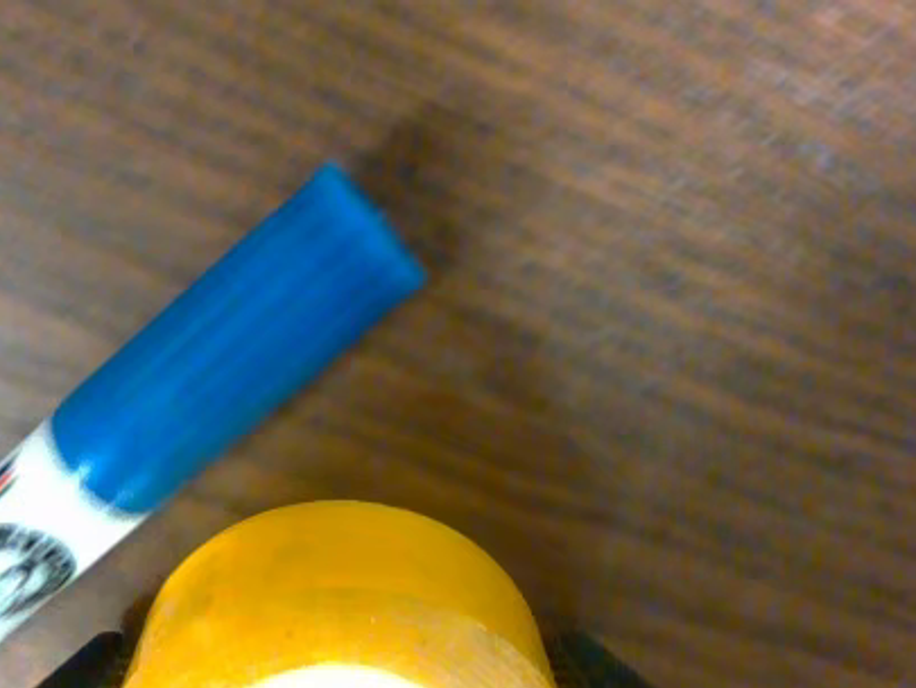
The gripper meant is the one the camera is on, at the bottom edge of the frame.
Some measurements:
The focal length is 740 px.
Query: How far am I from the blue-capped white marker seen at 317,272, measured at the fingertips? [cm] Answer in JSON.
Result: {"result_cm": 5.4}
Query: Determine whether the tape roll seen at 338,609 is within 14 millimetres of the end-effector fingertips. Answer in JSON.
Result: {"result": false}
